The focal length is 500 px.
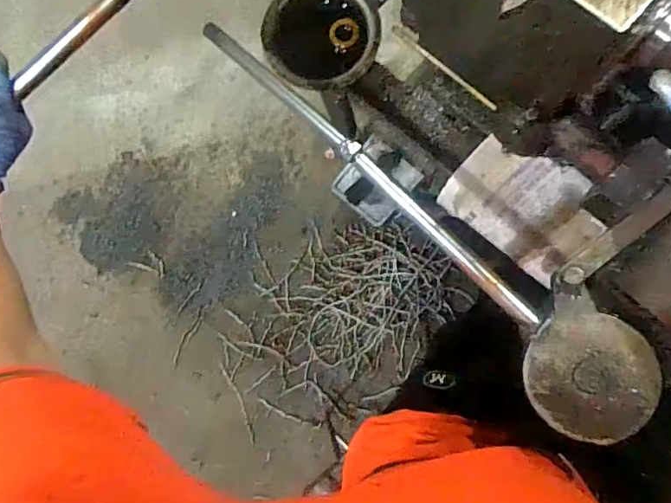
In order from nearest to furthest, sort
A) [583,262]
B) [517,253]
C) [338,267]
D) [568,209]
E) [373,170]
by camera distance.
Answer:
[583,262]
[373,170]
[568,209]
[517,253]
[338,267]

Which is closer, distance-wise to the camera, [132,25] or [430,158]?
[430,158]

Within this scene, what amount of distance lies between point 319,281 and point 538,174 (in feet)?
2.745

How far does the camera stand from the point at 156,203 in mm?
1426

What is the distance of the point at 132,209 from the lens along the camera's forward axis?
143.8 centimetres

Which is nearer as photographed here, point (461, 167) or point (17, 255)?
point (461, 167)

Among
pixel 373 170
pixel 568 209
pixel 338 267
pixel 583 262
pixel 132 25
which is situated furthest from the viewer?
pixel 132 25

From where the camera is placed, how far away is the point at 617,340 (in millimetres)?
392

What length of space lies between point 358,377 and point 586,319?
0.940 meters

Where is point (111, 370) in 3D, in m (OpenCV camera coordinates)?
(-0.591, 0.315, 1.322)

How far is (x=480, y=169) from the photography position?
57.0 centimetres

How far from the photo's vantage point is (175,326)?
1.364m

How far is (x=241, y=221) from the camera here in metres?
1.365

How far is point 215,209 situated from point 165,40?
1.850ft

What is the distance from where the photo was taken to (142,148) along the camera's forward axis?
1.438m

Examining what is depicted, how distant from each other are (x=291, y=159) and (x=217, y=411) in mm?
708

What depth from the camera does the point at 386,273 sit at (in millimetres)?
1269

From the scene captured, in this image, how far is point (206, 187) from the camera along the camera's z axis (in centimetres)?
138.5

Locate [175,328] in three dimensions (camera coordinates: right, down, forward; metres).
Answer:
(-0.436, 0.210, 1.362)

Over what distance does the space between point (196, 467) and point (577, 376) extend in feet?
3.840

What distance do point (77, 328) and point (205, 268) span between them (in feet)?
1.364

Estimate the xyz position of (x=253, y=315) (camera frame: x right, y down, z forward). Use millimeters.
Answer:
(-221, 172, 1343)
